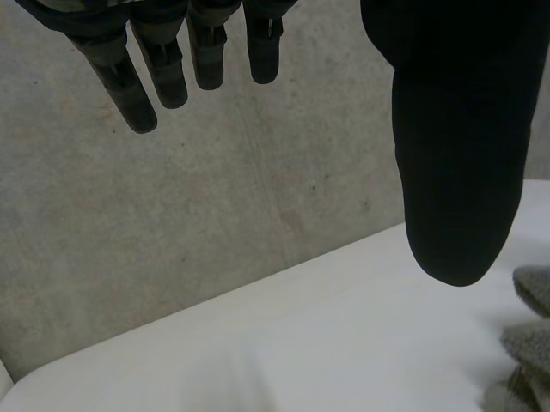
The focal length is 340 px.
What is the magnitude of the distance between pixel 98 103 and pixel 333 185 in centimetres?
48.9

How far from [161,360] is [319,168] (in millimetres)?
474

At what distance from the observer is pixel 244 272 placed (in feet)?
2.364

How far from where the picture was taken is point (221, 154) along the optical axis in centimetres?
67.0

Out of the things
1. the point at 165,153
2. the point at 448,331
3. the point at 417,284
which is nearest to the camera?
the point at 448,331

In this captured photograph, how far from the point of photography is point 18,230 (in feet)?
1.939

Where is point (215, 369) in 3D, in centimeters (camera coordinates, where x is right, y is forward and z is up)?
(-8.5, 47.1, -22.6)

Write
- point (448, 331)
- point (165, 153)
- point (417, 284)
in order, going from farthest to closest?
point (165, 153), point (417, 284), point (448, 331)

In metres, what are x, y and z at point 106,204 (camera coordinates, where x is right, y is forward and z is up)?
(-0.314, 0.624, 0.008)

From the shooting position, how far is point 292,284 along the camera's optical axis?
663mm

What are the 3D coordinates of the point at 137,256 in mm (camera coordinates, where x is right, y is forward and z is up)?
(-268, 654, -92)

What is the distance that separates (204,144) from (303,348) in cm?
41.3

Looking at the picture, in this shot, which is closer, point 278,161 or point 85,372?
point 85,372

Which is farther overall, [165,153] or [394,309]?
[165,153]

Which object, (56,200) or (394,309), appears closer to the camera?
(394,309)

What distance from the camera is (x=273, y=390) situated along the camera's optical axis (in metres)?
0.404

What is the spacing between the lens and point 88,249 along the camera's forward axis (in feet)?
2.061

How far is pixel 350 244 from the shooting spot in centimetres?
78.0

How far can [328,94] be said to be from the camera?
0.715 meters

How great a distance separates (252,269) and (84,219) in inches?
13.35

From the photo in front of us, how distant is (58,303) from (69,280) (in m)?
0.049

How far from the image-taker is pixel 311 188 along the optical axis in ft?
2.412

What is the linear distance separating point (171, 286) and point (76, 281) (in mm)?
172
